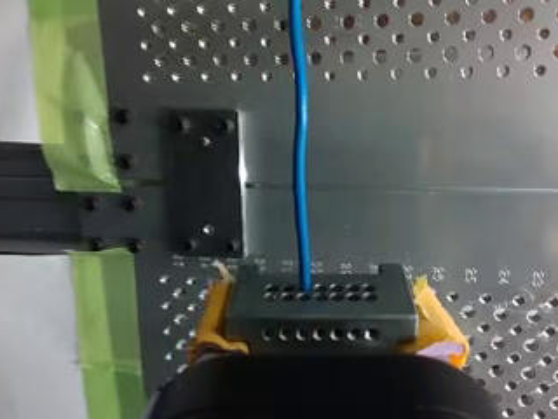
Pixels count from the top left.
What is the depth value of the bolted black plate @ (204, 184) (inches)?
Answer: 14.0 in
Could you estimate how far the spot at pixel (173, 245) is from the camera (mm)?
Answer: 373 mm
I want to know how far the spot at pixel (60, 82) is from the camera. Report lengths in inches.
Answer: 14.4 in
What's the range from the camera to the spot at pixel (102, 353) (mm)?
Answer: 408 mm
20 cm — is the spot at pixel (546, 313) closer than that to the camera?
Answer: no
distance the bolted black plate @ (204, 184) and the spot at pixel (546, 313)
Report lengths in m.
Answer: 0.235 m
